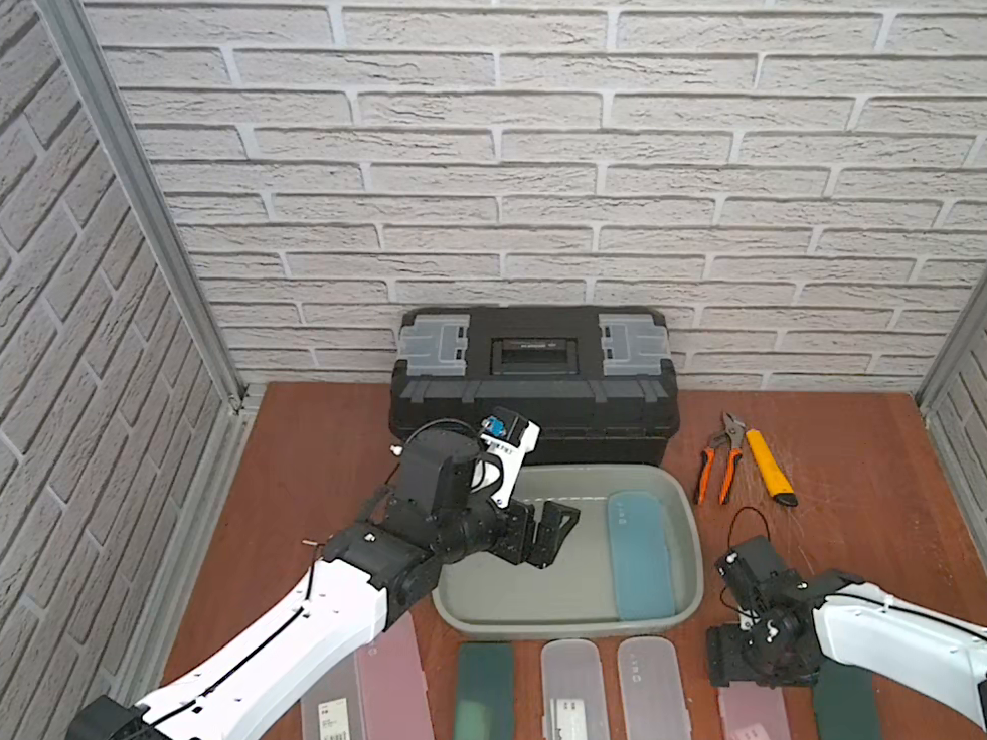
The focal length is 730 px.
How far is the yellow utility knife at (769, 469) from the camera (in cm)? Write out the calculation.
Opposite edges: (747, 432), (791, 506)
Physical size: about 14.0 cm
Size in the image = sqrt((791 - 747)^2 + (506 - 432)^2) = 86 px
Distance from the camera = focal length * physical size / size in the image = 730 * 14.0 / 86 = 118.8 cm
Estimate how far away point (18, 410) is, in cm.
75.7
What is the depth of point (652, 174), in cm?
97.2
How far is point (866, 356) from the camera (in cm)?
121.8
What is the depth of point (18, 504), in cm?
75.9
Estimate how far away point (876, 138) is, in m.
0.936
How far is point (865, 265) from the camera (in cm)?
108.6
